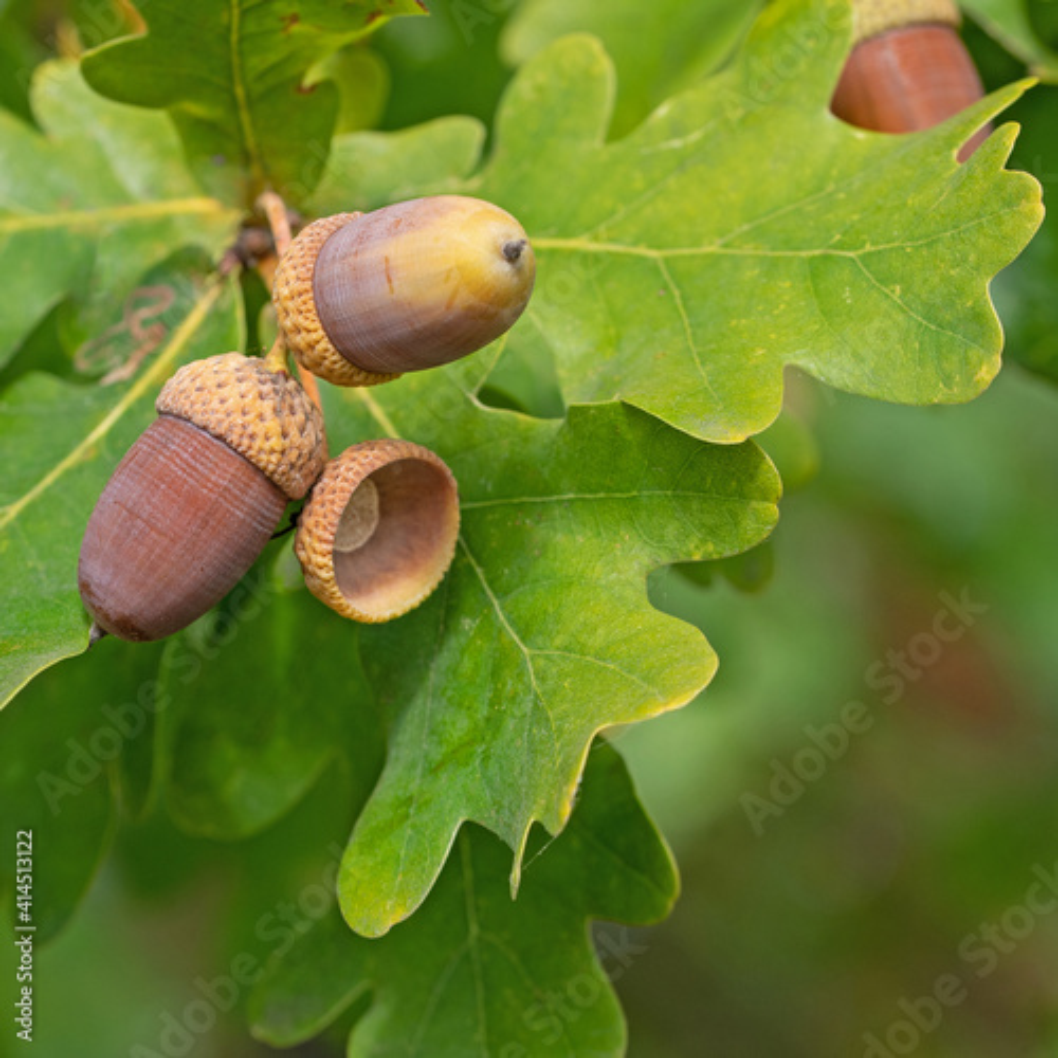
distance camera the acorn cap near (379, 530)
171 mm
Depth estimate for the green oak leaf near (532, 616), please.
170 mm
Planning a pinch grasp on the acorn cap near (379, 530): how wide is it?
17 mm
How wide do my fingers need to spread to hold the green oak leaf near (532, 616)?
54 mm
